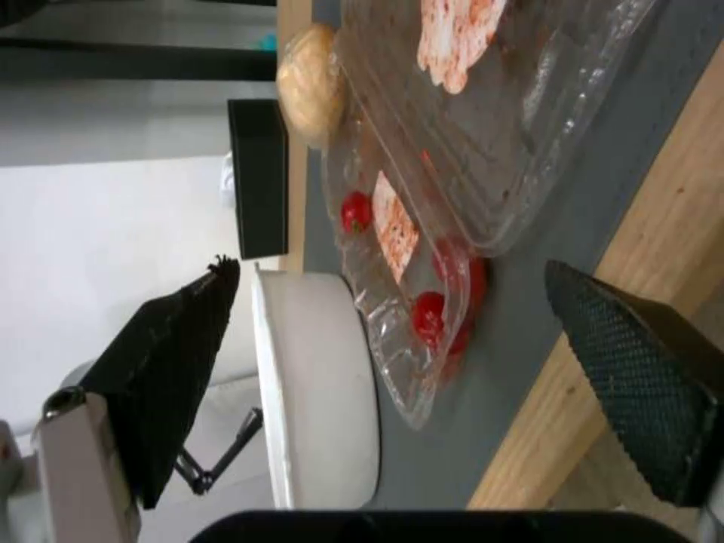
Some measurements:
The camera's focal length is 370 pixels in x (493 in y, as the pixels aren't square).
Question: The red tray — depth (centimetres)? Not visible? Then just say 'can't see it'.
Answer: can't see it

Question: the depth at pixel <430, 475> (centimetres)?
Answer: 26.4 centimetres

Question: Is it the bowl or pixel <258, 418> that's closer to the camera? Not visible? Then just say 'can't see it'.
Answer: the bowl

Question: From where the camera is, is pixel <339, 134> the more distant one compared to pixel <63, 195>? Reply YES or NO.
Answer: NO

